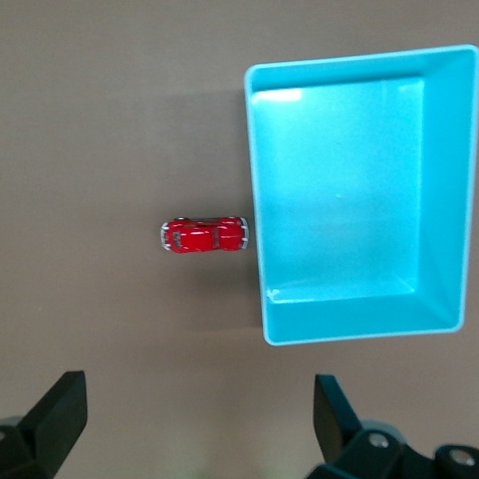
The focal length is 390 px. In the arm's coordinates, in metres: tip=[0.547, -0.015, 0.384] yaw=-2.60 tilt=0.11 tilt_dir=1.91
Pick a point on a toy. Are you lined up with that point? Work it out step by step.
Toy: at (183, 235)
Going straight down, the gripper lands at: (224, 229)
Offset right in the image: about -0.054 m
Offset up in the image: about -0.007 m
Image right, in the arm's axes = (cos(yaw), sin(yaw)) = (cos(-2.60), sin(-2.60)) = (-0.857, -0.516)
Image up, in the arm's axes = (-sin(yaw), cos(yaw)) = (0.516, -0.857)
Move = offset right * image right + offset up * image up = -0.054 * (-0.857, -0.516) + (-0.007) * (0.516, -0.857) = (0.043, 0.034) m
Goal = tip + move = (0.547, -0.015) + (0.043, 0.034) = (0.590, 0.019) m
Length of the move = sqrt(0.043^2 + 0.034^2) = 0.055 m
Lined up (within 0.02 m)? 0.055 >= 0.02, so no
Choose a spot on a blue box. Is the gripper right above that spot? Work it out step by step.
Blue box: at (364, 141)
Going straight down, the gripper lands at: (224, 229)
Offset right in the image: about 0.183 m
Offset up in the image: about 0.110 m
Image right, in the arm's axes = (cos(yaw), sin(yaw)) = (cos(-2.60), sin(-2.60)) = (-0.857, -0.516)
Image up, in the arm's axes = (-sin(yaw), cos(yaw)) = (0.516, -0.857)
Move = offset right * image right + offset up * image up = 0.183 * (-0.857, -0.516) + 0.110 * (0.516, -0.857) = (-0.100, -0.189) m
Goal = tip + move = (0.547, -0.015) + (-0.100, -0.189) = (0.447, -0.204) m
Length of the move = sqrt((-0.100)^2 + (-0.189)^2) = 0.214 m
Lined up (within 0.02 m)? 0.214 >= 0.02, so no
